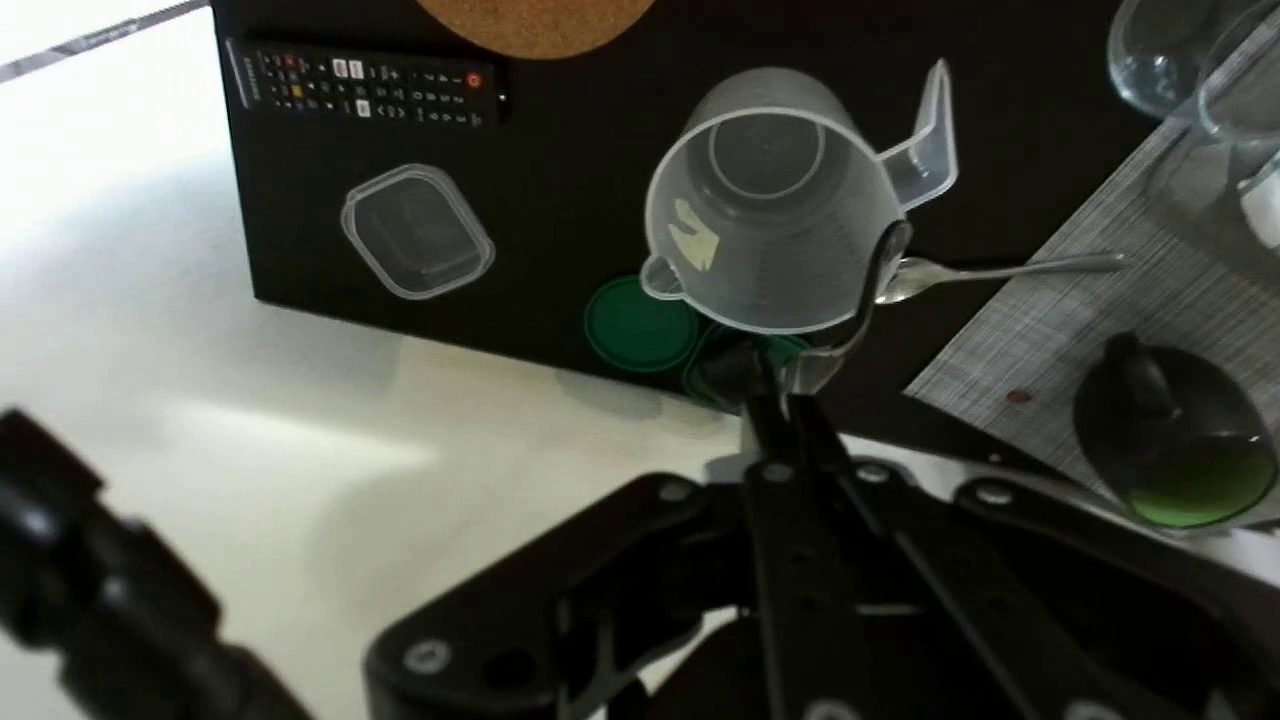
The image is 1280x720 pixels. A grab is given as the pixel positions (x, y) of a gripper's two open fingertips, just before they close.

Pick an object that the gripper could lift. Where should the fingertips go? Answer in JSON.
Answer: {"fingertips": [[355, 24], [377, 137]]}

